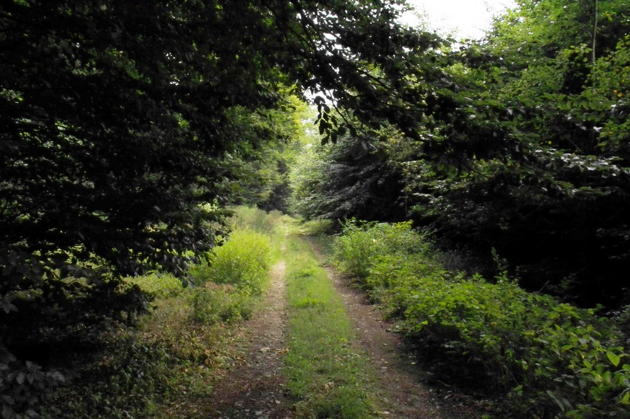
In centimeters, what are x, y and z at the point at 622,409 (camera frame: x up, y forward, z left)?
(-161, 331, -248)

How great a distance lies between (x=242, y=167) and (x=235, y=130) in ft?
2.01

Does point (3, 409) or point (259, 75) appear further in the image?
point (259, 75)

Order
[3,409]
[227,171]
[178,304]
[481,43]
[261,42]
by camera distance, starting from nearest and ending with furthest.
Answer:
[3,409] < [261,42] < [227,171] < [481,43] < [178,304]

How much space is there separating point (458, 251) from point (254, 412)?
9.64m

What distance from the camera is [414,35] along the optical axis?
454 cm

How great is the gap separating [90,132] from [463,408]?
5367 millimetres

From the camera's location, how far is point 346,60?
161 inches

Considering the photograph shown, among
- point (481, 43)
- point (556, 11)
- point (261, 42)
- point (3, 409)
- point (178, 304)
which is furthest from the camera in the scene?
point (556, 11)

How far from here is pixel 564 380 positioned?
3.98m

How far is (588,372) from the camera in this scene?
3.82 meters

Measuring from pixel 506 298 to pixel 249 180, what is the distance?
3985 millimetres

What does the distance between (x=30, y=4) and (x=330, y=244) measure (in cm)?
1715

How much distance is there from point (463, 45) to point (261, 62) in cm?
252

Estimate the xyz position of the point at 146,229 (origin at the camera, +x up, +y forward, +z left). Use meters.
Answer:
(-0.23, 4.75, 1.95)

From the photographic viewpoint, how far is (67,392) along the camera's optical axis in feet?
15.2

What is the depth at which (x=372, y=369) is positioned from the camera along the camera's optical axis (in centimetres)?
613

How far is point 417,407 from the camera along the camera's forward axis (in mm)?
5105

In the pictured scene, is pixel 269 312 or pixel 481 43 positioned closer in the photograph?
pixel 481 43

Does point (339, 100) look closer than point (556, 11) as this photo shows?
Yes

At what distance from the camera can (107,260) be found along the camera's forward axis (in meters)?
4.32

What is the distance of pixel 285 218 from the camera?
38875mm

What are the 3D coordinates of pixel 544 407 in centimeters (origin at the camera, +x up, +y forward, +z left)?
(-199, 412, -230)
